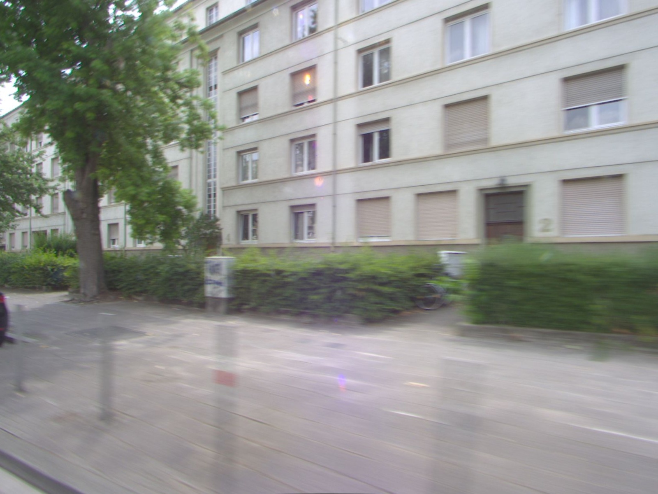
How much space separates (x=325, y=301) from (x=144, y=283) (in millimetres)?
7309

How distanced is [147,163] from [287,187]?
712 centimetres

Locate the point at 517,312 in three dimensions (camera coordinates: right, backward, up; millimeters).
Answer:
(3034, -6514, -1009)

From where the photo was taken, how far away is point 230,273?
1004 cm

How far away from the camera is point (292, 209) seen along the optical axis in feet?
62.6

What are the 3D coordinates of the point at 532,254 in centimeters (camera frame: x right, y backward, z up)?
(329, -654, -11)

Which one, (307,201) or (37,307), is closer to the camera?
(37,307)

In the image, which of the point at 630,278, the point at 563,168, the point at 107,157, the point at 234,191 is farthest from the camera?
the point at 234,191

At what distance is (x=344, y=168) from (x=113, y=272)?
958cm

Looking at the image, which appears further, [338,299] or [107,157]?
[107,157]

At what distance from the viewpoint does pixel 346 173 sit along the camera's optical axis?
1709cm

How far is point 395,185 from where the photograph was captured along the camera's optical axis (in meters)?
15.7

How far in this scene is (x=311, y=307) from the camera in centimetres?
859

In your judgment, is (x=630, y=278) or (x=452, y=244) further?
(x=452, y=244)

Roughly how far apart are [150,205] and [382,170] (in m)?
8.75

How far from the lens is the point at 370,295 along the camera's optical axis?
8.12 metres

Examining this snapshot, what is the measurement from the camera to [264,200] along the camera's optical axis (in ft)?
65.4

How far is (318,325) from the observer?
8.14 meters

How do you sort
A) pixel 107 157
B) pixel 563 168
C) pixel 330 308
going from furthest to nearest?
1. pixel 107 157
2. pixel 563 168
3. pixel 330 308

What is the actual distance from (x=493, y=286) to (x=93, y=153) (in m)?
11.6

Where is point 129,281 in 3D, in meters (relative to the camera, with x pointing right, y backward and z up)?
(-6.47, -13.02, -1.09)

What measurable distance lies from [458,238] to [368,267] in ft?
24.4

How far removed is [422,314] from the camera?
30.5 ft
